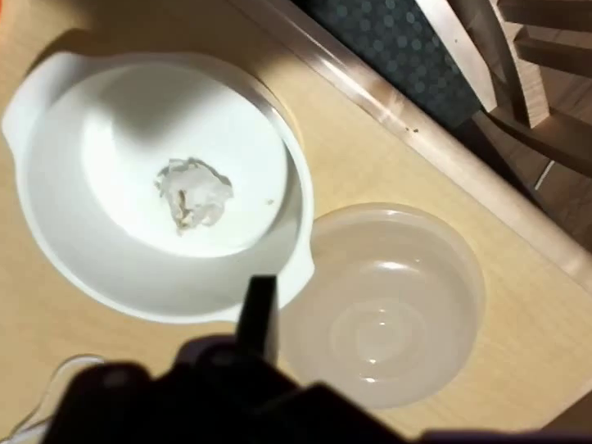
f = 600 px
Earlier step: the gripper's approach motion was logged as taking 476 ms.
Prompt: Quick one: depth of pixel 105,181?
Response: That's 50.3 cm.

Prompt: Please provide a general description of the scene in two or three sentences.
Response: Two round containers rest on a light wooden surface, one white and one translucent, and the white one holds a small crumpled pale item. A dark gripper is visible at the bottom edge of the image. Part of a wooden chair and a dark patterned surface can be seen toward the upper right.

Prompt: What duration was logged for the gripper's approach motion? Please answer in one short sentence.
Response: The approach motion was logged as taking 476 ms.

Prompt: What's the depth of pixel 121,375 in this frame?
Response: Close to 10.8 cm.

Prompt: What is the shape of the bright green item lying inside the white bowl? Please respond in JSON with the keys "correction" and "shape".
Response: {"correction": "The item inside the white bowl is whitish, not bright green.", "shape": "irregular and crumpled"}

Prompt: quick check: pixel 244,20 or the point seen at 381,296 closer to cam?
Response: Pixel 244,20 is closer to the camera.

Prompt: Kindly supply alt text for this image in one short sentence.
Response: A dark gripper above a wooden table holding a white bowl and a translucent round container.

